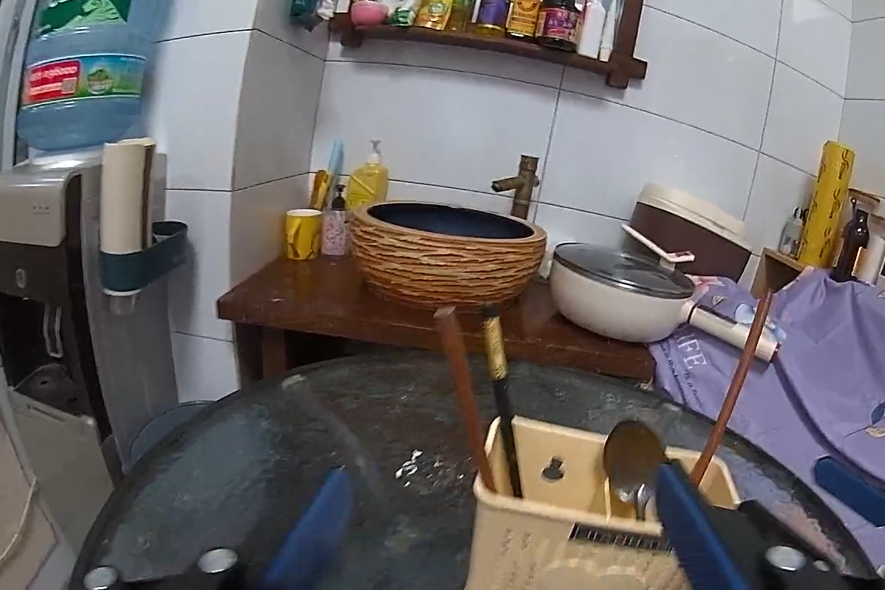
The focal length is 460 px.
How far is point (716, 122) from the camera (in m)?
1.055
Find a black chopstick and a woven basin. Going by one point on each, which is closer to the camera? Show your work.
Black chopstick: pixel (501, 400), depth ≈ 25.6 cm
Woven basin: pixel (449, 262), depth ≈ 74.1 cm
Depths: 25.6 < 74.1
Closer: black chopstick
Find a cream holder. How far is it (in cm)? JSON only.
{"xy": [572, 576], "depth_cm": 21.9}
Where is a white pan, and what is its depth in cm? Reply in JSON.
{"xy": [621, 295], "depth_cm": 76.1}
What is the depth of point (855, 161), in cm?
98.6
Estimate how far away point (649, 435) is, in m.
0.243
